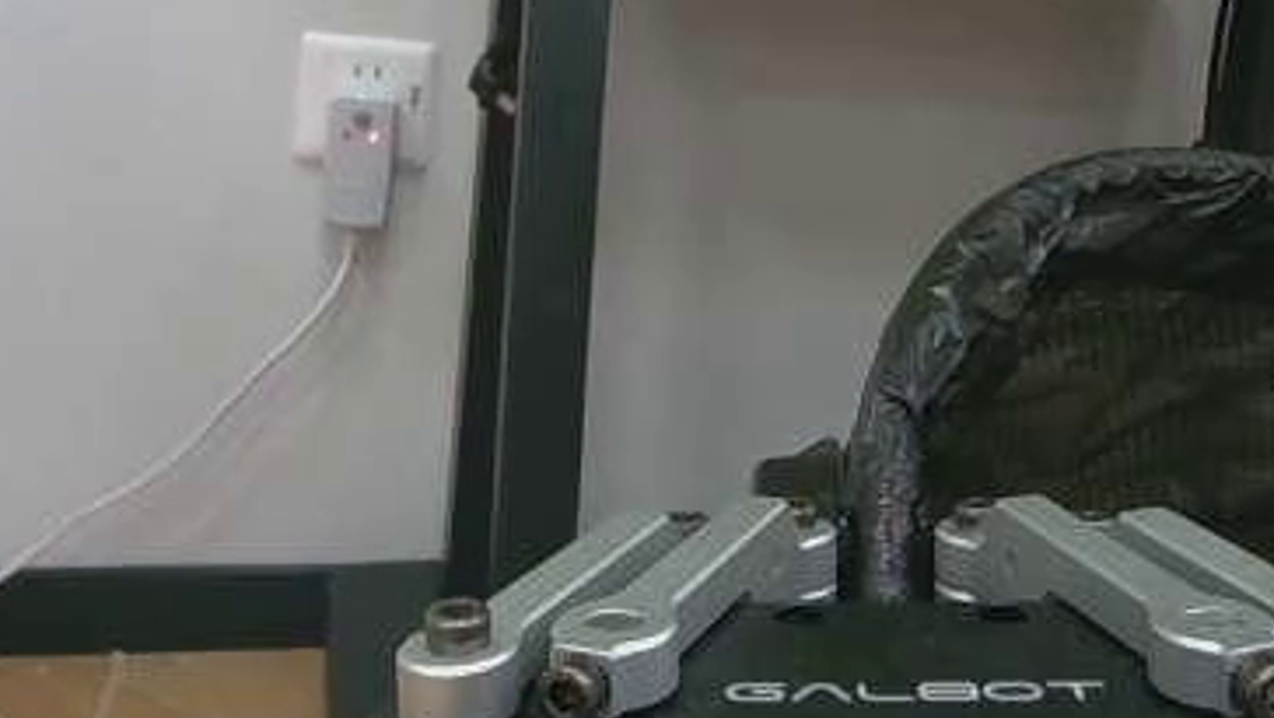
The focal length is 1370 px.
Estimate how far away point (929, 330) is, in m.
0.204
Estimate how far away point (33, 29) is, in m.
0.841
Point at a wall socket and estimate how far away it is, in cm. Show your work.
Location: (341, 68)
Edges: (294, 94), (430, 103)
Apparent size = √((430 - 294)² + (103 - 94)²) = 136 px
True size ≈ 8.6 cm
Distance from the camera = focal length × true size / apparent size = 1370 × 8.6 / 136 = 86.6 cm
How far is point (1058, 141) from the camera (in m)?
1.050
